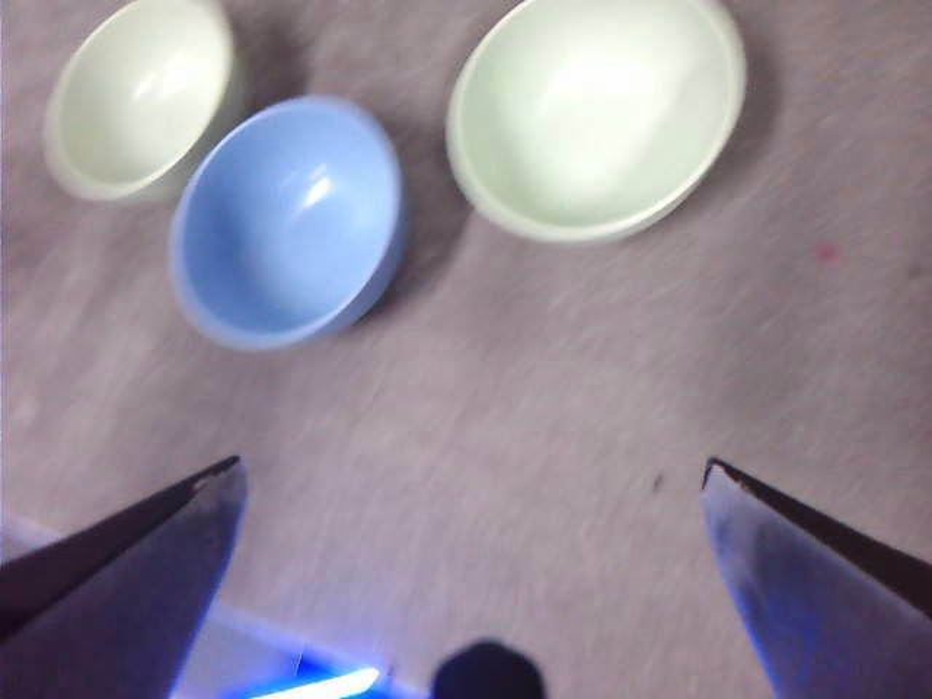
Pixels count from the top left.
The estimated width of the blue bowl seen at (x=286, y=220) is 14 centimetres.
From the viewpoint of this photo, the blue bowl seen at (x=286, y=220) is 41 centimetres away.
